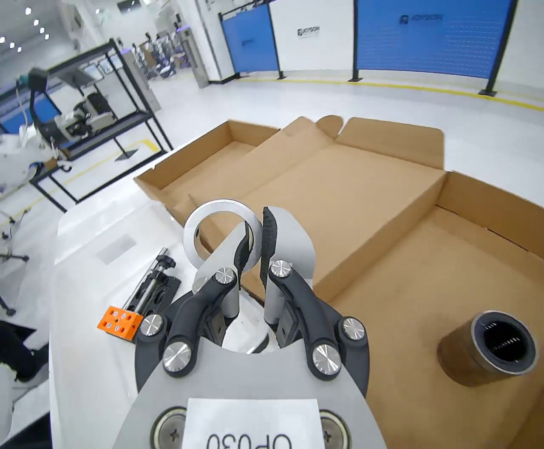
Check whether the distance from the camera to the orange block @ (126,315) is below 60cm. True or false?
True.
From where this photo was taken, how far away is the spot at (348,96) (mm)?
Roughly 2161mm.
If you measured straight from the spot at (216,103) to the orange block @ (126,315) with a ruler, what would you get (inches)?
That's roughly 142.2in.
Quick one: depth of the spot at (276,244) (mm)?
Around 103mm.
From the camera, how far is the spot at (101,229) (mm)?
510mm.
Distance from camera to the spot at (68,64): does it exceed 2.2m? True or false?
False.
